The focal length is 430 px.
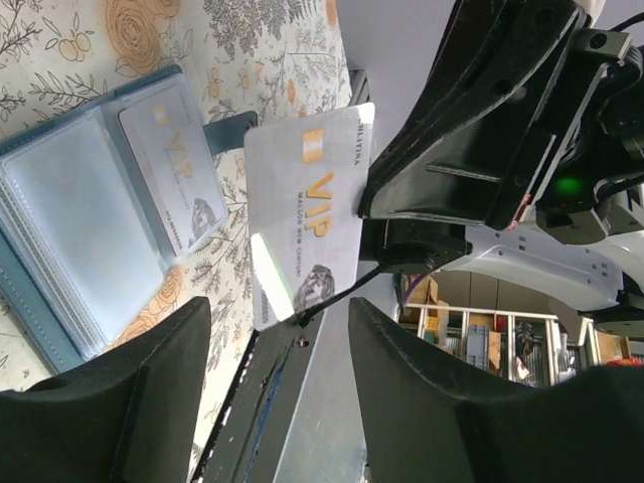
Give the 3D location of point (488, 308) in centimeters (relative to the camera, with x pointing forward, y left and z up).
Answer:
(387.3, -143.7, -58.2)

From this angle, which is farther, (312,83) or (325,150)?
(312,83)

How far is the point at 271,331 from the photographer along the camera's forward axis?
1.277ft

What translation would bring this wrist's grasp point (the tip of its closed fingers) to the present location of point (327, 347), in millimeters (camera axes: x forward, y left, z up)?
(390, -20, -111)

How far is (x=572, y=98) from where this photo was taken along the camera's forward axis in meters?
0.207

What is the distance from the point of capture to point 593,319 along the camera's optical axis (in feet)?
1.633

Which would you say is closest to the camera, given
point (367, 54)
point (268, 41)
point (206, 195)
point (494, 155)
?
point (494, 155)

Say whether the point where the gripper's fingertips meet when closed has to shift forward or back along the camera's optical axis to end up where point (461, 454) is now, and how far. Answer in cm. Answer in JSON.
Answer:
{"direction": "back", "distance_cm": 9.0}

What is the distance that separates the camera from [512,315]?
3879 mm

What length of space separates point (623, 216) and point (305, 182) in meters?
0.272

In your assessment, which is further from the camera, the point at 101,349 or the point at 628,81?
the point at 628,81

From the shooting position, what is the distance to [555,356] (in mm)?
3598

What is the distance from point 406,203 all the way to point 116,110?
0.143m

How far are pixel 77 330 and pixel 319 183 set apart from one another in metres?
0.125

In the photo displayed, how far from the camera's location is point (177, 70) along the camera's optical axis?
0.249 metres

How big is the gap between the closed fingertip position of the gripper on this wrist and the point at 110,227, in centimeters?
10.2

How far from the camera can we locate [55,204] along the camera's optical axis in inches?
6.64

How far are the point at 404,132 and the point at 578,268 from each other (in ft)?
1.183

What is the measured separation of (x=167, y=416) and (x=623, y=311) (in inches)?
20.54

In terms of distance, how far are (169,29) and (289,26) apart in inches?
7.50

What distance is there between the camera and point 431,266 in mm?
431

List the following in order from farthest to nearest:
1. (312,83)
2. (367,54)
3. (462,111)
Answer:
(367,54)
(312,83)
(462,111)

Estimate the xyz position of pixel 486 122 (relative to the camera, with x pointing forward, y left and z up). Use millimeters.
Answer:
(205, -75, 55)

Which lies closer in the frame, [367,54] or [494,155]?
[494,155]

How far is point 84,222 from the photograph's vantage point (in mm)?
183

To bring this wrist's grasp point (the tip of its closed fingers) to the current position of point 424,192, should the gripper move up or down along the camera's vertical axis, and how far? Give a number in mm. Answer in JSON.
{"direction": "up", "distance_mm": 42}

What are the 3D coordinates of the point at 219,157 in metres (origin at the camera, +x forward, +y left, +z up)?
(0.306, 0.074, 0.060)
